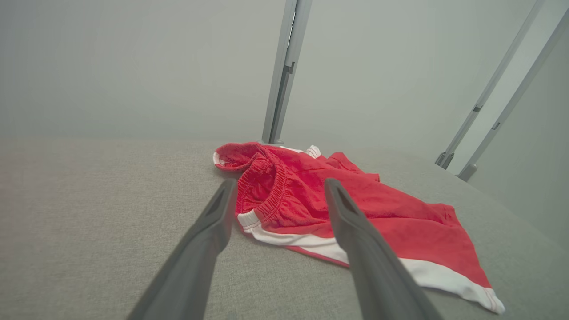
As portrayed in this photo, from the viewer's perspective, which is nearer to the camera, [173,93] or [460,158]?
[173,93]

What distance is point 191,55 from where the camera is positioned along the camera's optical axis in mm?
533

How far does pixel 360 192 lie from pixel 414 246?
0.276ft

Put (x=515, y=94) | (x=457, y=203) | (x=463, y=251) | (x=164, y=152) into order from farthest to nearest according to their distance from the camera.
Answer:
(x=515, y=94)
(x=457, y=203)
(x=164, y=152)
(x=463, y=251)

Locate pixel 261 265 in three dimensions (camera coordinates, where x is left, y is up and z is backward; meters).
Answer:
(0.020, -0.101, -0.199)

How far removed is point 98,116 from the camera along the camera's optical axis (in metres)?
0.520

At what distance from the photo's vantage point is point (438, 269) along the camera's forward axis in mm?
226

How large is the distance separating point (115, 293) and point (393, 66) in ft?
2.921

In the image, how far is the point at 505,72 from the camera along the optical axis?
93.4cm

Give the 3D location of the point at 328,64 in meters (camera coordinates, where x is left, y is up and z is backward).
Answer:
(-0.139, 0.279, -0.678)

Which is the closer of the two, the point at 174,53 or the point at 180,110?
the point at 174,53

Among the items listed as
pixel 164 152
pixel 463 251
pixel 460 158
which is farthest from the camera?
pixel 460 158

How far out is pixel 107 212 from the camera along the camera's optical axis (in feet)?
0.691

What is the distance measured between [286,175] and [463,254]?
237 mm

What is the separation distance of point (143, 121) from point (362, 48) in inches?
26.58

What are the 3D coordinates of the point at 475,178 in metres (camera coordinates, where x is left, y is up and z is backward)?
(-0.904, -0.113, -1.006)

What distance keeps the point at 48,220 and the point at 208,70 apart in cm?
46.8

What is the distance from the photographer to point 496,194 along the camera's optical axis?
0.913 meters

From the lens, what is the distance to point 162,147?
34.9 cm

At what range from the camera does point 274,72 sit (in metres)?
0.632

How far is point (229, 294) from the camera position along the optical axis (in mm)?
172

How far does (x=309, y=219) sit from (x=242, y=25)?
518mm

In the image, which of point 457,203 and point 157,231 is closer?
point 157,231
